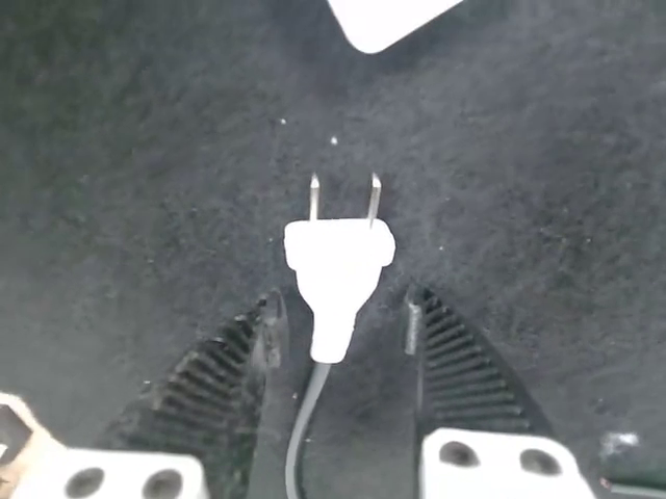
The image puts point (241,283) at a depth of 0.121 meters.
Compared with point (642,234), point (656,478) is farther from the lens by 0.041 meters.
The segment joining the two-prong plug at (338,261) and point (102,95) has a length of 0.062 meters.
In camera coordinates, the two-prong plug at (338,261) has a depth of 0.111 meters.
Going straight from point (241,283) to point (551,171) covers 0.079 meters.
Measured in 3D, the distance from point (656,478) to point (392,147) is 0.149 meters.
The range from the camera to point (561,259) is 0.120 meters.
